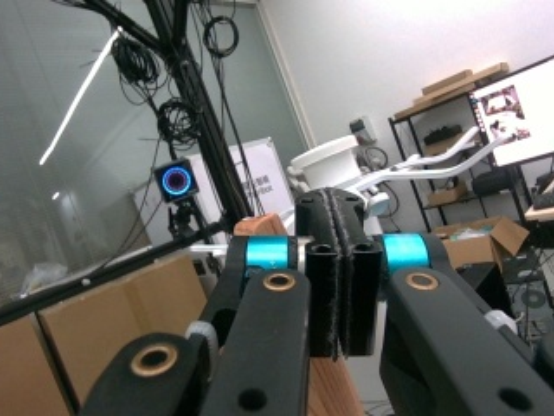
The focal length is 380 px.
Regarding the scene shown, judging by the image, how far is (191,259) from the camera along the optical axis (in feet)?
7.07

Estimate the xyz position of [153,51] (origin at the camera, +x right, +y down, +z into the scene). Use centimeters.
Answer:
(-47.0, -59.6, 143.8)

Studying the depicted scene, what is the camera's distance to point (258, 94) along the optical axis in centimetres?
354.5

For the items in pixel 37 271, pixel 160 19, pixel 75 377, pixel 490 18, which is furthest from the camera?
pixel 490 18

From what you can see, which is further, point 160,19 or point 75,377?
point 75,377

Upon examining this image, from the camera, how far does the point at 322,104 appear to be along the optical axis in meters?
3.55

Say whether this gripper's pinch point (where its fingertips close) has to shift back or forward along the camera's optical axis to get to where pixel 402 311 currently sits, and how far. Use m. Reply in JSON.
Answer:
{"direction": "back", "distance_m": 0.049}

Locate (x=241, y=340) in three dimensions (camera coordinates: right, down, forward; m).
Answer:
(-0.005, 0.019, 0.055)

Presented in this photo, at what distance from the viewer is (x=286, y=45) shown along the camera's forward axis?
3.67 m

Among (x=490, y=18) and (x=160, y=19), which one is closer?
(x=160, y=19)

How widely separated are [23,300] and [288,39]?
330.1cm

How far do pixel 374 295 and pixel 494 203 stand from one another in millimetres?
2995

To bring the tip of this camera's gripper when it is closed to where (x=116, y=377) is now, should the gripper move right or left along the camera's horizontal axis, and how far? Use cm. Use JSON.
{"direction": "left", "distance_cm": 3.4}

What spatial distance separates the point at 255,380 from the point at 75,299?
2.02m

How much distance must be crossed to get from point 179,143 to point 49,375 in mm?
1159

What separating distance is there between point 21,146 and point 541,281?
9.624 feet

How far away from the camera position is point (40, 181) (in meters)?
2.46

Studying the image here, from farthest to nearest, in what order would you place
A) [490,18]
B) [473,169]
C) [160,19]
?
[473,169]
[490,18]
[160,19]

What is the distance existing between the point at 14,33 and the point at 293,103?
7.443 feet

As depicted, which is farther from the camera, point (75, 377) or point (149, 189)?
point (149, 189)

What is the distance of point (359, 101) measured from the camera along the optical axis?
327.0 centimetres

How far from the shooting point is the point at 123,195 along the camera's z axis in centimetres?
274.5

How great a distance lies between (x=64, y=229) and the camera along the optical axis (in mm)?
2481

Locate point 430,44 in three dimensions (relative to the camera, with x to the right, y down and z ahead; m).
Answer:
(1.131, -1.208, 2.728)

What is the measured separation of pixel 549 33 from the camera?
2211 mm

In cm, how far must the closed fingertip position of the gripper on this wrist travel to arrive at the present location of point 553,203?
151.6

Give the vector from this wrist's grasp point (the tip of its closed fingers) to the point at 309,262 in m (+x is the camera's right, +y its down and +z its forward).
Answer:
(-0.005, 0.006, -0.028)
